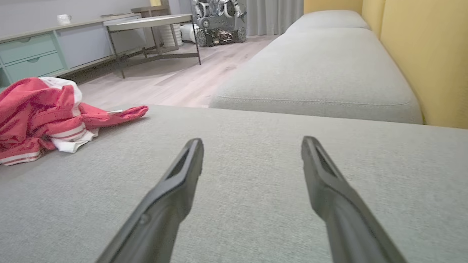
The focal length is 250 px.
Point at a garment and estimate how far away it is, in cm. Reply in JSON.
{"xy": [24, 123], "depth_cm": 39.0}
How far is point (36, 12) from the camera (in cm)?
210.8
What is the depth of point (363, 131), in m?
0.38
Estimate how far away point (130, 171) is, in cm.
34.0
